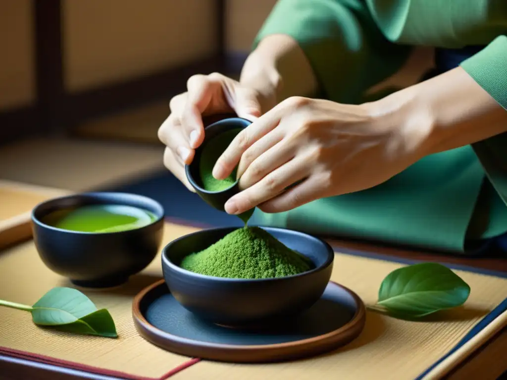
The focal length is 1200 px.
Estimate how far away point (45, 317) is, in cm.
95.7
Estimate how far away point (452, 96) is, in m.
1.067
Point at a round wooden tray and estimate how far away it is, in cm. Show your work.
Position in the image: (250, 344)
Edges: (136, 328), (361, 328)
Size in the image = 361 - 136 = 225 px
True size ~ 17.6 cm
Depth = focal length * true size / size in the image = 1200 * 17.6 / 225 = 93.9 cm
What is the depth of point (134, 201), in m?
1.086
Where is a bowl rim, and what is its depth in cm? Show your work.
Position in the image: (247, 280)
Edges: (162, 259), (334, 255)
Size in the image = sqrt((334 - 162)**2 + (259 - 255)**2) = 172 px
True size ~ 13.3 cm
Depth = focal length * true size / size in the image = 1200 * 13.3 / 172 = 92.8 cm
